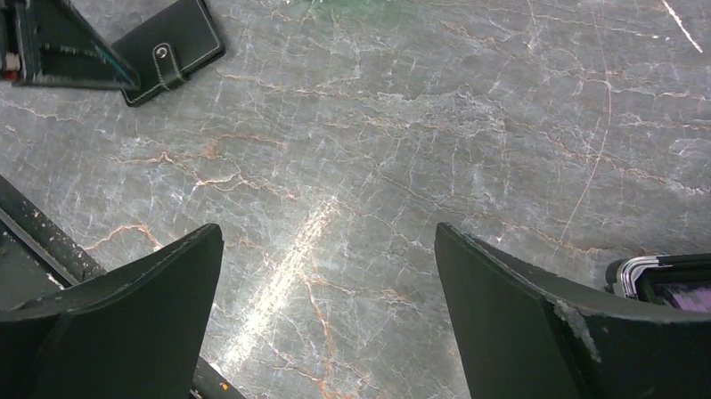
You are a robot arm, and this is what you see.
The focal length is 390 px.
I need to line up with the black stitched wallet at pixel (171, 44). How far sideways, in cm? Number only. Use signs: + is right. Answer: -14.4
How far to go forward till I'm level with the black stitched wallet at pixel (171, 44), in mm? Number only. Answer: 237
